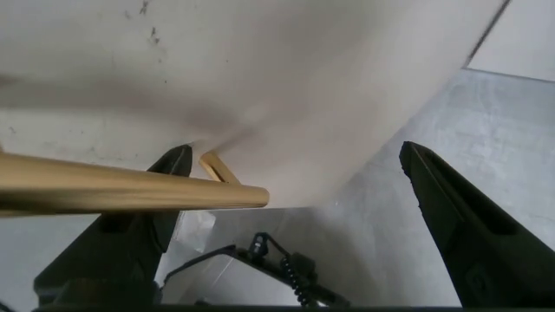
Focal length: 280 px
The camera sees the spot at (390, 204) at a depth of 65.2 centimeters.
The camera sees the spot at (551, 159) at a depth of 58.3 centimeters.
The camera sees the spot at (386, 237) at a depth of 64.1 centimeters.
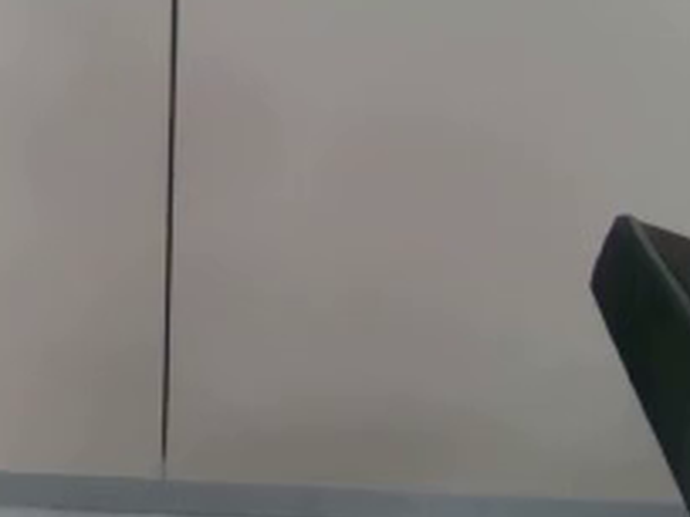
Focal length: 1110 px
The camera sees the spot at (610, 417) at a depth of 74.5 centimeters.
The camera sees the spot at (441, 305) at a depth of 66.4 centimeters.
The camera sees the spot at (400, 62) at a depth of 55.1 centimeters.
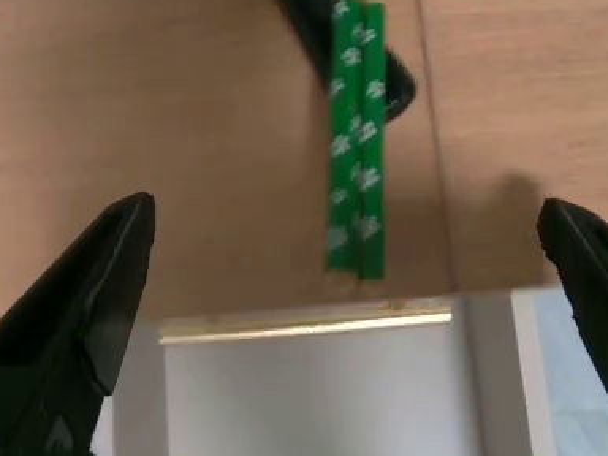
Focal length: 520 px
The camera sees the spot at (551, 193) at a depth of 16.3 centimeters.
The camera sees the spot at (298, 287) at a depth of 16.2 centimeters.
The camera sees the spot at (193, 113) at a depth of 16.9 centimeters.
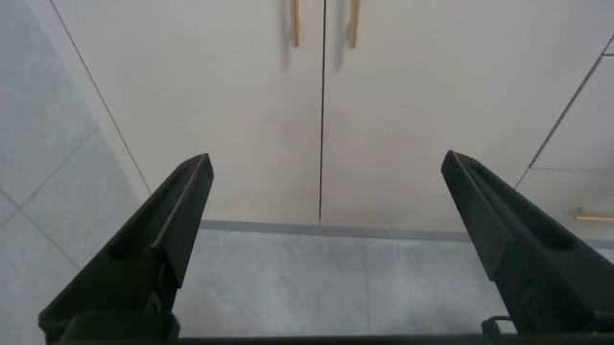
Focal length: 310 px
The camera sees the spot at (53, 230) at a depth of 50.1 centimeters.
The camera sees the spot at (274, 83) at a depth of 50.9 centimeters.
The camera sees the spot at (343, 25) at a depth of 44.1 centimeters.
